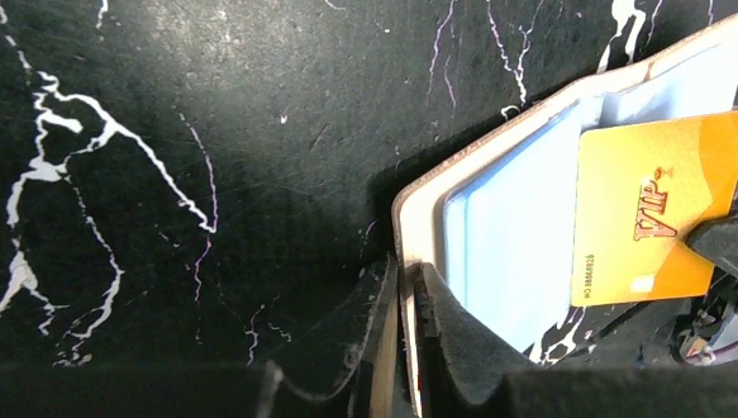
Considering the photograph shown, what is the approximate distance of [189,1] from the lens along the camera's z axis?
89mm

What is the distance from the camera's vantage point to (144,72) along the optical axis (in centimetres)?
9.1

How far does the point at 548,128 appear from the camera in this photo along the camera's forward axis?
0.499 feet

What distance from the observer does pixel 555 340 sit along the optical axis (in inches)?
9.78

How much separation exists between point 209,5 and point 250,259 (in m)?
0.054

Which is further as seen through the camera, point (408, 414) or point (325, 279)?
point (408, 414)

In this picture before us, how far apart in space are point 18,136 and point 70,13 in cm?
2.0

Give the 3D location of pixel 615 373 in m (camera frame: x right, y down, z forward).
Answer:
(0.015, 0.010, 0.032)

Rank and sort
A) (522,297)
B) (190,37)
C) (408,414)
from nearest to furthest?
(190,37) → (522,297) → (408,414)

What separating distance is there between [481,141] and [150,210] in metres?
0.084

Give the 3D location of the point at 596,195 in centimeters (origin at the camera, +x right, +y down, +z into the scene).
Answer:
(7.6, -0.4, 17.6)

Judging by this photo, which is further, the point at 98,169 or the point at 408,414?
the point at 408,414

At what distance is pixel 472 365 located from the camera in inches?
3.02

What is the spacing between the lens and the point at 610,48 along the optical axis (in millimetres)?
164

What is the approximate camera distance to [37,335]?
0.102m

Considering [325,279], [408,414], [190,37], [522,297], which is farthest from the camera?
[408,414]

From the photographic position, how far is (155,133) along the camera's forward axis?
97 mm

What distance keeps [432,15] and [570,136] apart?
6.5 cm

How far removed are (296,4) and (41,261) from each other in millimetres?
62

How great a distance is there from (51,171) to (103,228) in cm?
1.4

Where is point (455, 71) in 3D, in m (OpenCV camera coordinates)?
(0.021, -0.033, 0.130)

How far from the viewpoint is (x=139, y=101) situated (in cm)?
9.3

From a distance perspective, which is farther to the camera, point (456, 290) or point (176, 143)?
point (456, 290)
